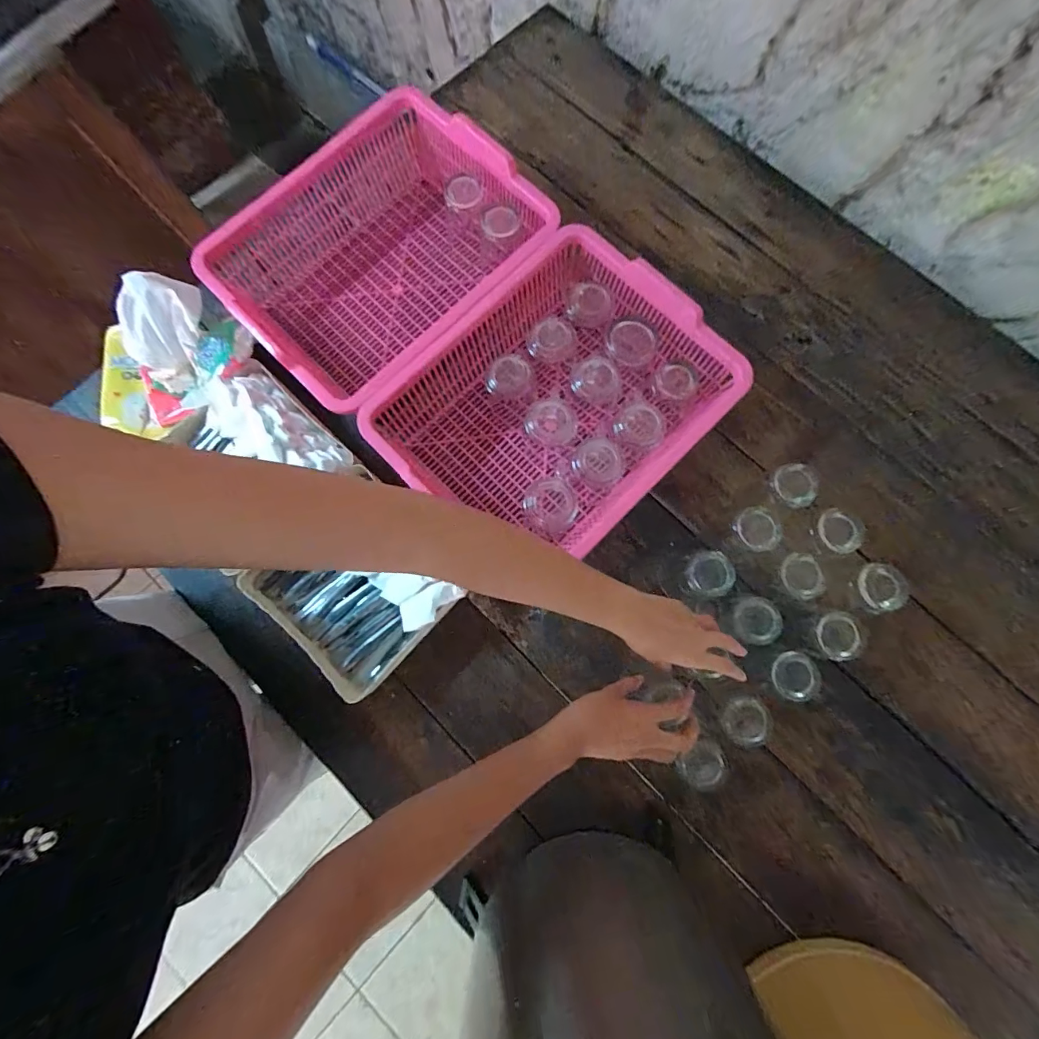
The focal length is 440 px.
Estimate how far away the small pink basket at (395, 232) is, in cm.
60.7
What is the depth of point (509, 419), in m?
0.517
